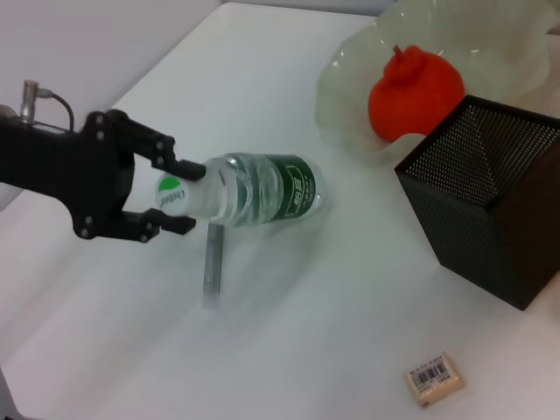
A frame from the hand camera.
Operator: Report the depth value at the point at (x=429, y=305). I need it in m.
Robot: 0.386 m
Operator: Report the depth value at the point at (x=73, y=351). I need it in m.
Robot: 0.540 m
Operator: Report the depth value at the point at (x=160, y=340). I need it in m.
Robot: 0.492 m
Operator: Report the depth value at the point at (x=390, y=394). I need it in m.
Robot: 0.360 m
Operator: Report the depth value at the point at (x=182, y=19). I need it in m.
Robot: 0.896 m
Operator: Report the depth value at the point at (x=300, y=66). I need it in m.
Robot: 0.675 m
